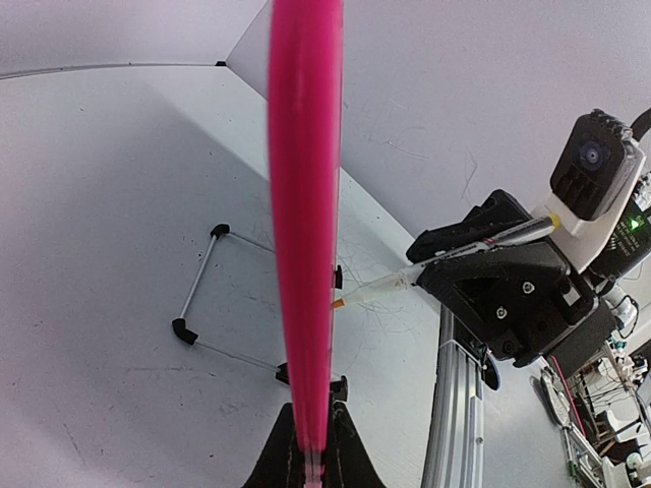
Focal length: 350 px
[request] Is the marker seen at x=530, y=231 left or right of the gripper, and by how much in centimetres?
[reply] right 12
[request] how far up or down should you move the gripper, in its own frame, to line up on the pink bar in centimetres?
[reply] up 9
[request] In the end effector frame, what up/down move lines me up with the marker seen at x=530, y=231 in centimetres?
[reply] up 2
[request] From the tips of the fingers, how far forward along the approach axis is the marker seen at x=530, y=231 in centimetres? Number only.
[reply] 9
